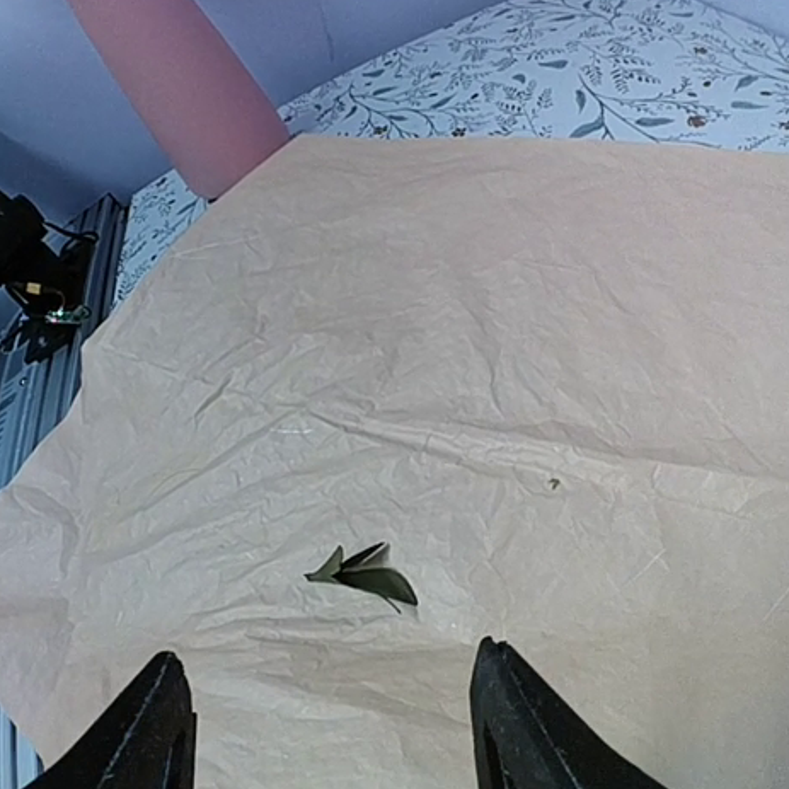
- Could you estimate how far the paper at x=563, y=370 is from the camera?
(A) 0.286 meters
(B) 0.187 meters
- A
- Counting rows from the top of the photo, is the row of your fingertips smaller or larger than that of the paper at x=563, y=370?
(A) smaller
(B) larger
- B
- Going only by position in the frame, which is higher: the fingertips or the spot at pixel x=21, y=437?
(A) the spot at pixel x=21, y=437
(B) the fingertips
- A
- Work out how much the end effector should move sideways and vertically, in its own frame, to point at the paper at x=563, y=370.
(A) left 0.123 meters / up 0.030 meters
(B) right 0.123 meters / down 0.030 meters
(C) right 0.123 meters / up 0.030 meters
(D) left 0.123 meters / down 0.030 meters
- B
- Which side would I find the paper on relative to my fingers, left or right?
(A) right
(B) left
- A
